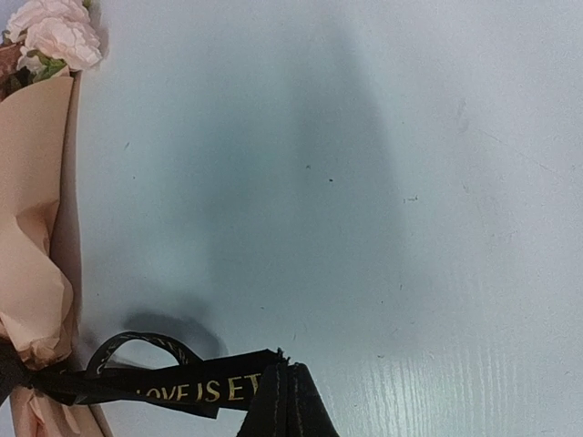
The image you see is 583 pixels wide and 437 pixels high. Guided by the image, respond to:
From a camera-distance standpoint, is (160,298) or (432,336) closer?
(432,336)

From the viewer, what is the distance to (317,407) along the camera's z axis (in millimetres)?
64

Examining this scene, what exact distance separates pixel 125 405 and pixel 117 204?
14.4 cm

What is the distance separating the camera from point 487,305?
127mm

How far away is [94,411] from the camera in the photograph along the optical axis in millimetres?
187

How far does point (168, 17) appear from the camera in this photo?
7.41 inches

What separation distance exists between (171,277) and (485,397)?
0.185 m

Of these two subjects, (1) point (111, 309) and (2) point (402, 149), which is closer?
(2) point (402, 149)

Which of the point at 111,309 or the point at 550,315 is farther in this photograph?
the point at 111,309

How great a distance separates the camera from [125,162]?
7.32 inches

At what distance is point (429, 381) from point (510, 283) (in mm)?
63

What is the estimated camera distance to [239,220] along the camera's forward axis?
0.531 ft

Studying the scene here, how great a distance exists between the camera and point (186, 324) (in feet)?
0.547

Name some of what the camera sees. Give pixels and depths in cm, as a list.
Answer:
- tan paper (32, 182): 17.1 cm

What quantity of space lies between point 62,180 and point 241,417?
9.09 inches

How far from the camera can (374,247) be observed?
143 mm

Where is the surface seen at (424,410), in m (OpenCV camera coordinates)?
(0.072, 0.098, 0.130)

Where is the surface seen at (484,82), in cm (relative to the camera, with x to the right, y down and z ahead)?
(10.5, -7.2, 13.2)
